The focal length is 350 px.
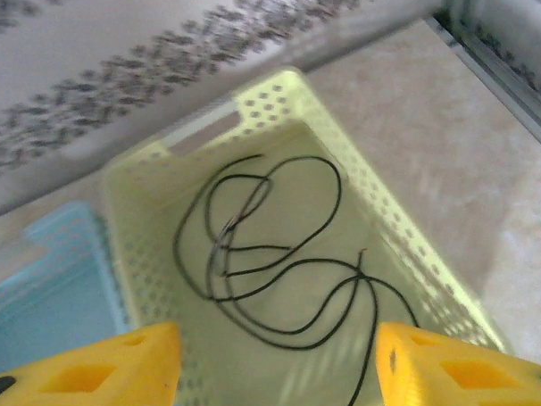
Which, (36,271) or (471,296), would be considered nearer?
(471,296)

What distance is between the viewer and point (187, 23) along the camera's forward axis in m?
0.364

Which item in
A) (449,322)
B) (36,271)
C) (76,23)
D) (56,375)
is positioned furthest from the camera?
(36,271)

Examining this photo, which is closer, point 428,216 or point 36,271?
point 428,216

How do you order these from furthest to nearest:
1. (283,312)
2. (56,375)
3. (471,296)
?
(283,312) → (471,296) → (56,375)

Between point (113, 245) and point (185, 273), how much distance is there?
0.082m

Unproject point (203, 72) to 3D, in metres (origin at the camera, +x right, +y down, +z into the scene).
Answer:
(-0.078, -0.154, 0.416)

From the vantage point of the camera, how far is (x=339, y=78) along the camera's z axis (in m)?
0.413

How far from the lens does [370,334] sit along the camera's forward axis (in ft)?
0.926

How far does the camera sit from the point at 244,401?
286 millimetres

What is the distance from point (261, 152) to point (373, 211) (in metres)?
0.145

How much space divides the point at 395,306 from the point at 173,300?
0.640 ft

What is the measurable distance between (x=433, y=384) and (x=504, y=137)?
0.344 m

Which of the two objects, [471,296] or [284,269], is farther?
[284,269]

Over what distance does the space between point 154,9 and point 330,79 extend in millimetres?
202

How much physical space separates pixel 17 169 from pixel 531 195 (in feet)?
1.849

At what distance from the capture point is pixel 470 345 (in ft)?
0.244

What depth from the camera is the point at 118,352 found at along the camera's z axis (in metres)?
0.073

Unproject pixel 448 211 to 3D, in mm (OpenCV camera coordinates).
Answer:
(161, 7, 313)

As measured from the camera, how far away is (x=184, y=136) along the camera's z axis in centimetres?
33.6

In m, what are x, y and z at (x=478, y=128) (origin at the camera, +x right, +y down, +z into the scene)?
(0.205, -0.074, 0.341)

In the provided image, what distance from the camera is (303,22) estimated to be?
0.403m

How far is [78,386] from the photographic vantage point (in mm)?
71
